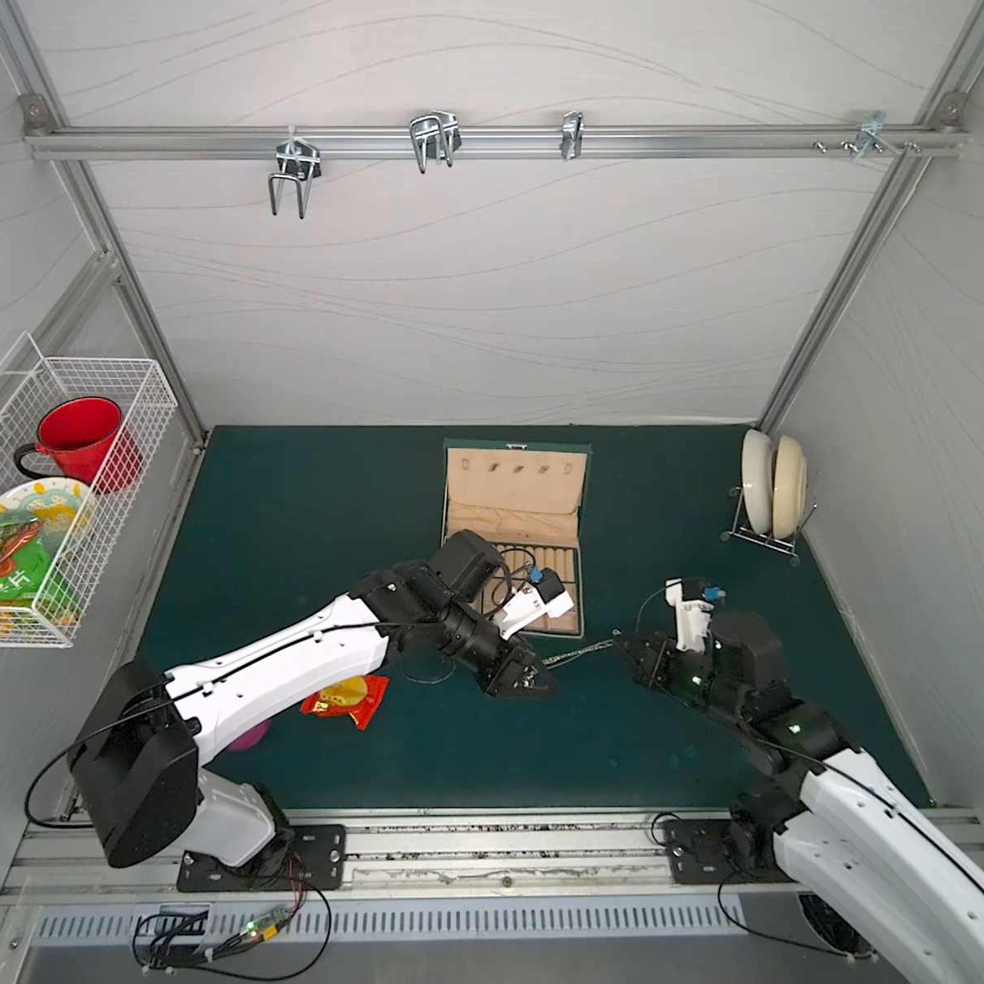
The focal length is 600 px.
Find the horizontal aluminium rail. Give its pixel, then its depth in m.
(423, 141), 0.777 m
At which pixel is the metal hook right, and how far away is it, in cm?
(872, 129), 78.0 cm
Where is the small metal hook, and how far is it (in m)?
(572, 134), 0.804 m
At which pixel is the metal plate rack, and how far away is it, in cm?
(740, 530), 104.3 cm
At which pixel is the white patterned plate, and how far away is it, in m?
(61, 506), 0.684 m
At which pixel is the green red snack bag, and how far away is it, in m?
(1, 561), 0.550 m
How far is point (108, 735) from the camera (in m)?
0.435
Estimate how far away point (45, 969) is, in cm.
69.6
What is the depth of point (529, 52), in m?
0.762
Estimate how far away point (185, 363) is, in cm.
114.3
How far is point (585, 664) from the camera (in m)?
0.755
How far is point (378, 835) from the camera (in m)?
0.780
